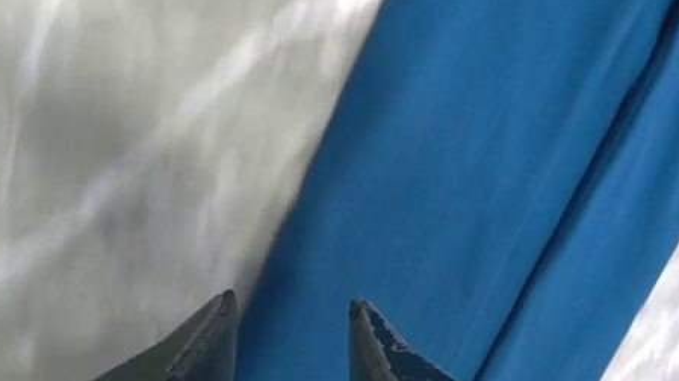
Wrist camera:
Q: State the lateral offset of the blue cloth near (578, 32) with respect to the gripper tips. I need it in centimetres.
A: right 9.9
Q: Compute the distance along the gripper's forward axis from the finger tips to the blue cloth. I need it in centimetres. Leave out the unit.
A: 11.3
